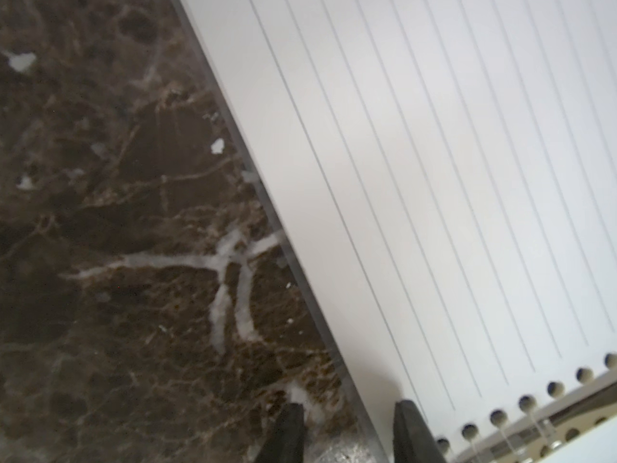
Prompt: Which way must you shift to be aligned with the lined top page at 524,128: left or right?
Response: right

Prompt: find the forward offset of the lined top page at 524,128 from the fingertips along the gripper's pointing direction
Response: approximately 3.4 centimeters

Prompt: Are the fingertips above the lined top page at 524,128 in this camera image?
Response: no

